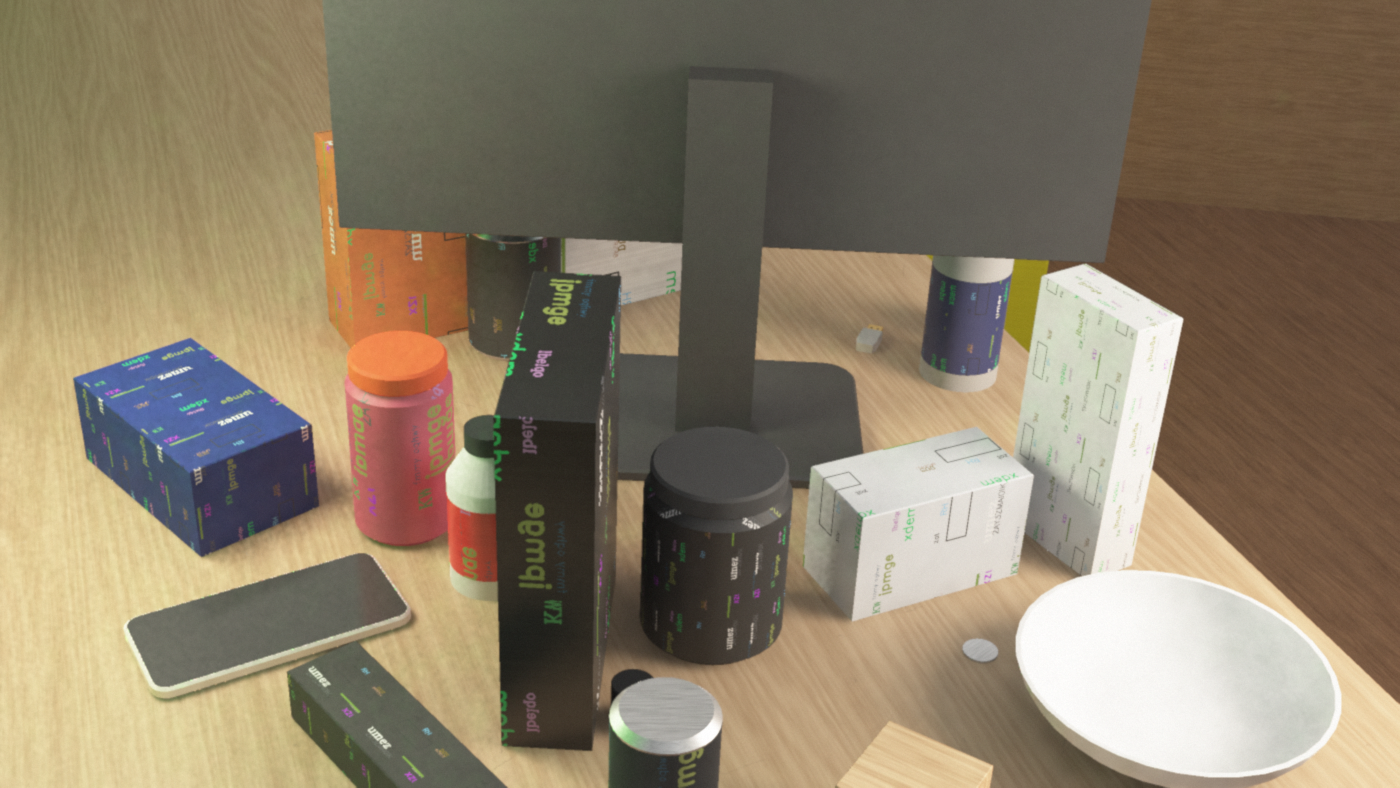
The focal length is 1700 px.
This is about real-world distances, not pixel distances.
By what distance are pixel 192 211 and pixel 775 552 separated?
798 mm

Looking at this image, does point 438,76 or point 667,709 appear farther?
point 438,76

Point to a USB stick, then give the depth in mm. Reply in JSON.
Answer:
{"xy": [869, 339], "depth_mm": 1376}

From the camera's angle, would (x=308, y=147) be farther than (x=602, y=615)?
Yes

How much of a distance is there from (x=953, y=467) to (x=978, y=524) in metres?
0.039

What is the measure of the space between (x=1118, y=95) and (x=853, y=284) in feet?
1.291

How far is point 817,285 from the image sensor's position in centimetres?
147.7

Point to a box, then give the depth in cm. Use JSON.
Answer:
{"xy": [197, 444], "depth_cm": 109.5}

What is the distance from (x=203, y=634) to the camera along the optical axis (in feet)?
3.354

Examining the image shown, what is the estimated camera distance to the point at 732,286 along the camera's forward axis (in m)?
1.180

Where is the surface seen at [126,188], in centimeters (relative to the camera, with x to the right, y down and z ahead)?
(-53.9, -19.3, 159.3)

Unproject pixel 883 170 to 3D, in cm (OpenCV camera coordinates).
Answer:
(12.6, -15.3, 116.2)

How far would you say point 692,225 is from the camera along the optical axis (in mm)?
1157

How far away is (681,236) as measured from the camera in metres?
1.190

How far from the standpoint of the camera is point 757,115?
111.5 cm

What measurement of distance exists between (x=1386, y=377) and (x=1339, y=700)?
223.0 cm

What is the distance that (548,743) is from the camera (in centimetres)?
95.8

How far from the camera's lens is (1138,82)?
3521 mm

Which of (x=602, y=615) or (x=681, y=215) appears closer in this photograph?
(x=602, y=615)
